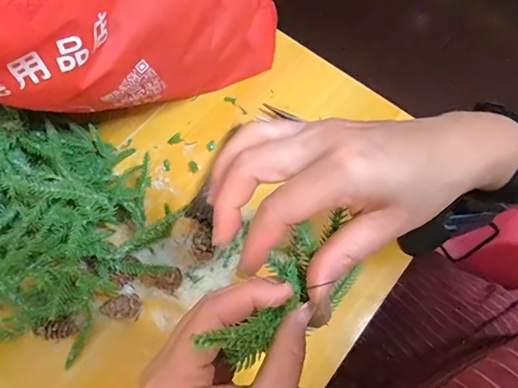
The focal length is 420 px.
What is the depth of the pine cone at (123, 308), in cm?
36.3
